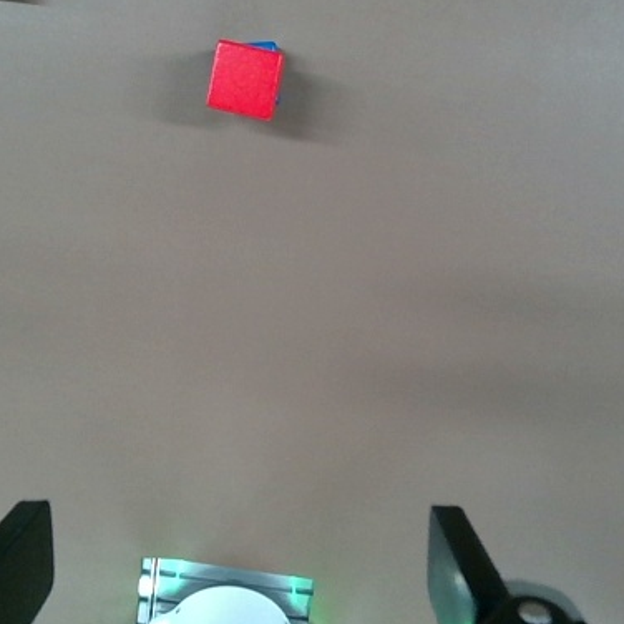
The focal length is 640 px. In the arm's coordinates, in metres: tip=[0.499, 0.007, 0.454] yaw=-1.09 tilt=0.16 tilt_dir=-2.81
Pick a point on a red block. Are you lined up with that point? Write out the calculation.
Red block: pixel (246, 73)
Going straight down, the gripper lands at: (284, 221)
Offset right in the picture: about -0.026 m
Offset up in the picture: about 0.127 m
Picture right, in the arm's axes = (cos(yaw), sin(yaw)) = (cos(-1.09), sin(-1.09)) = (0.462, -0.887)
Picture up, in the arm's axes = (-sin(yaw), cos(yaw)) = (0.887, 0.462)
Move = offset right * picture right + offset up * picture up = -0.026 * (0.462, -0.887) + 0.127 * (0.887, 0.462) = (0.101, 0.082) m
Goal = tip + move = (0.499, 0.007) + (0.101, 0.082) = (0.600, 0.089) m
Length of the move = sqrt(0.101^2 + 0.082^2) = 0.130 m
Lined up (within 0.02 m)? 0.130 >= 0.02, so no
